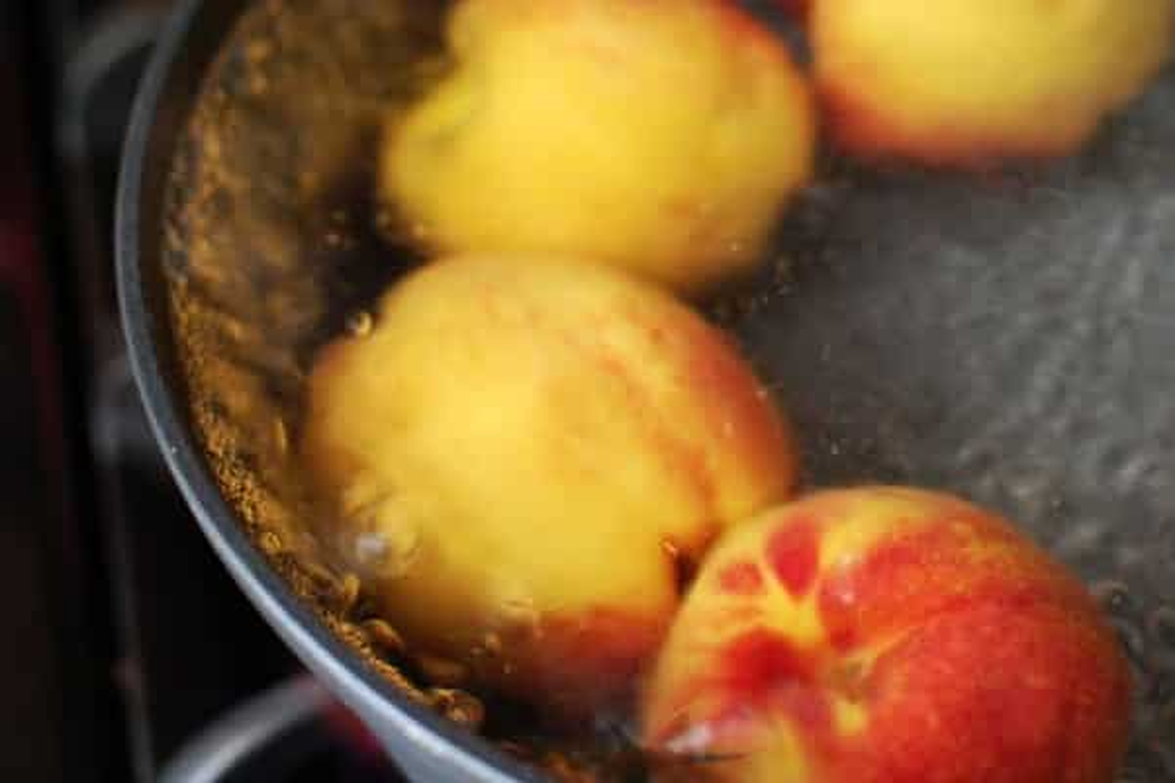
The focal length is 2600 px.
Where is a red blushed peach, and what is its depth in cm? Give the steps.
Location: (539, 464)
Opposite edges: (308, 417), (786, 496)
Size in pixels = sqrt((786 - 308)^2 + (496 - 417)^2) = 484 px
True size: about 7.2 cm
Distance from the camera = focal length * true size / size in pixels = 2600 * 7.2 / 484 = 38.7 cm
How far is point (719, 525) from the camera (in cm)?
38.7
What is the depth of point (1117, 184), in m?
0.417
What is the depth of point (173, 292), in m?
0.391
